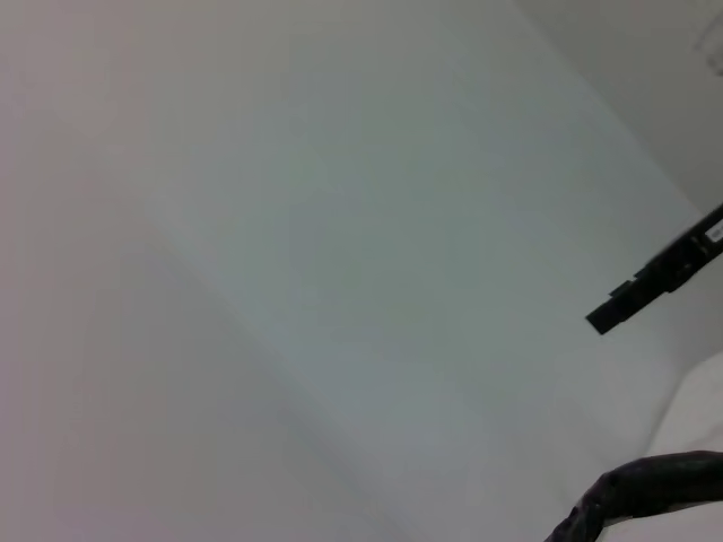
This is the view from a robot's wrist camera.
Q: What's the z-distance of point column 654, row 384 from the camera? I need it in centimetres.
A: 61.6 centimetres
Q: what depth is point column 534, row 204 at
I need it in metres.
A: 0.641 metres
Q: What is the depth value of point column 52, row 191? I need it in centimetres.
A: 43.0 centimetres
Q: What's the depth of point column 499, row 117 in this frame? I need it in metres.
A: 0.666 metres
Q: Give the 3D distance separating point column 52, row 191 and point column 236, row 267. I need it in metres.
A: 0.123 metres
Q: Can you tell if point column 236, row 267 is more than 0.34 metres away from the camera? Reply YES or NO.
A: YES
